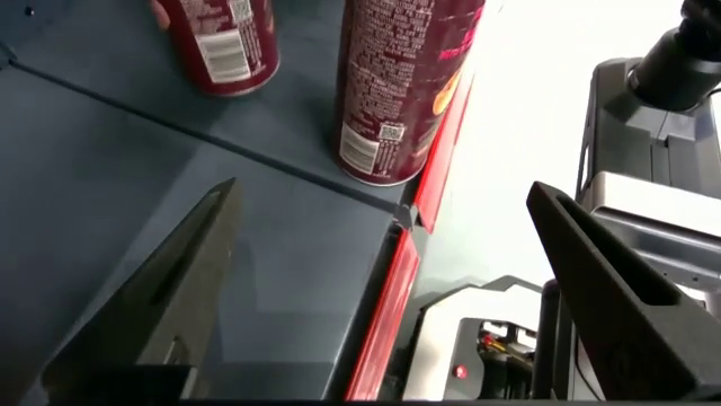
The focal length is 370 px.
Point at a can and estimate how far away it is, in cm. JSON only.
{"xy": [407, 40], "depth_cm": 14.6}
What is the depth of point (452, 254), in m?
1.240
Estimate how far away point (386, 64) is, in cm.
15.8
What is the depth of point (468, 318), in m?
0.993
